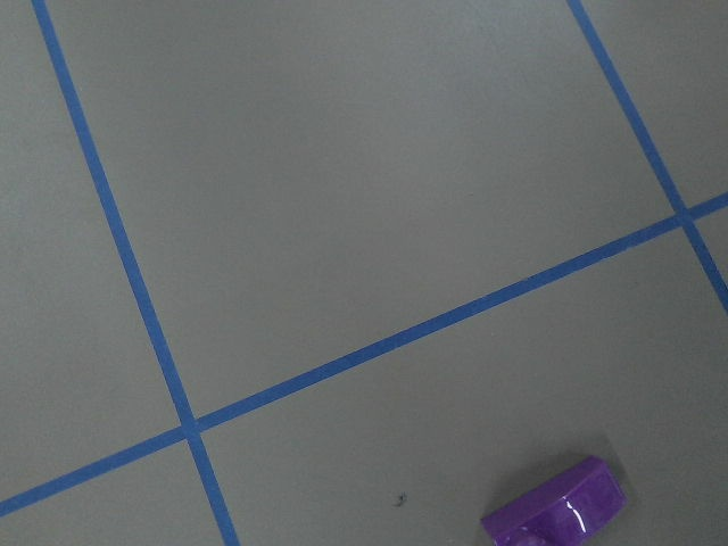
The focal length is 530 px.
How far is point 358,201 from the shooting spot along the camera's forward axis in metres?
0.404

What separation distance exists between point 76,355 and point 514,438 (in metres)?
0.325

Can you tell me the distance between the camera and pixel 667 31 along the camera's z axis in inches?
16.71

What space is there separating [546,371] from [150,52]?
15.49 inches

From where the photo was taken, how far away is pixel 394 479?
0.377 meters

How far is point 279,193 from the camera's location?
404 mm

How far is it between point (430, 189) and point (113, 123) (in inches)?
9.94

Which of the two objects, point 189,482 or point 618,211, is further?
point 618,211

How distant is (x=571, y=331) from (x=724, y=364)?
0.115 metres

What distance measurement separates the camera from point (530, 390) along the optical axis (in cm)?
38.5

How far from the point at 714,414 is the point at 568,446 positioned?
0.111 m

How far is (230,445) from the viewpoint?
38.0 centimetres

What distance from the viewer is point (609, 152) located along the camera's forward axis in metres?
0.409

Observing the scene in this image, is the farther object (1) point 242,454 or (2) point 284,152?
(2) point 284,152

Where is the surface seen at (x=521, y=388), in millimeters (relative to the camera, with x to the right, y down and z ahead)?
(115, 83, 385)

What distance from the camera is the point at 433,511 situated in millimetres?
374

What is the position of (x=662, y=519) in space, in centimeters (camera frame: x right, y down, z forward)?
(21.2, 17.4, 37.3)

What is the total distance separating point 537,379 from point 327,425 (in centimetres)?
15.7

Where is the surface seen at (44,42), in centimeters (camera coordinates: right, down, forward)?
(-25.6, -18.7, 42.1)

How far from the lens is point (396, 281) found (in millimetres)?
396
